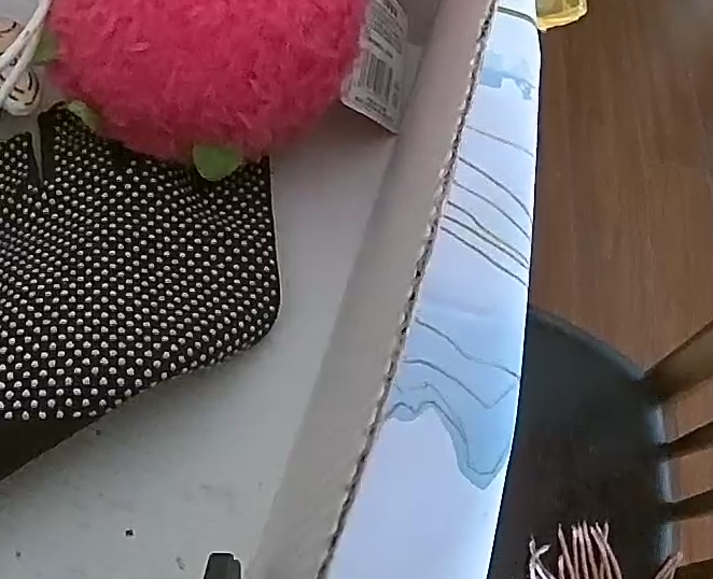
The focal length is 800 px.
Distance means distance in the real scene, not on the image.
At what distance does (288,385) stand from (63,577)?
8.6 cm

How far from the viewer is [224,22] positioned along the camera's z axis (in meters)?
0.213

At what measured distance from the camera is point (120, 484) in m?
0.216

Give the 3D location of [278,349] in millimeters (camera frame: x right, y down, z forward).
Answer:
(-24, 18, 242)

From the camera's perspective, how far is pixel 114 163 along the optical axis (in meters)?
0.241

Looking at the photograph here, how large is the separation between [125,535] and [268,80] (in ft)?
0.442

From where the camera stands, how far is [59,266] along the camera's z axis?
0.719ft

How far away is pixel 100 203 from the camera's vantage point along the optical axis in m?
0.233

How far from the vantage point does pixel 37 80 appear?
0.771 feet

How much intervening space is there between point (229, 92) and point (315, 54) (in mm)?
27

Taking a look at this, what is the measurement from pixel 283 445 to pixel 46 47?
14.3 cm

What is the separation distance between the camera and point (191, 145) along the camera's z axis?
0.765 feet

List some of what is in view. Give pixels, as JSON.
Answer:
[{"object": "box", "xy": [423, 121]}]

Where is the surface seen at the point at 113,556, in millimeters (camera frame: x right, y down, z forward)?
(-67, 73, 206)

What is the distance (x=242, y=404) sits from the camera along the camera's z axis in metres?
0.233
